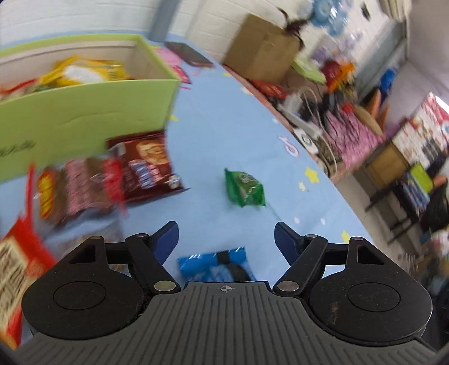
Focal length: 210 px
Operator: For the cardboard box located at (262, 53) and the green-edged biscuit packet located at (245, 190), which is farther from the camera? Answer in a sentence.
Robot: Given the cardboard box located at (262, 53) and the green-edged biscuit packet located at (245, 190), the farther one from the lens is the cardboard box.
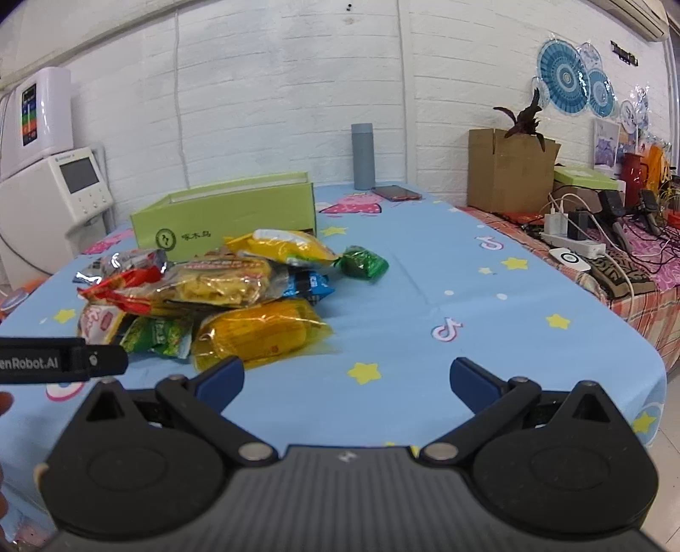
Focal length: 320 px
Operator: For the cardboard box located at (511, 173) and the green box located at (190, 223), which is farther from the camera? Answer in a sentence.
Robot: Given the cardboard box located at (511, 173) and the green box located at (190, 223), the farther one from the lens is the cardboard box.
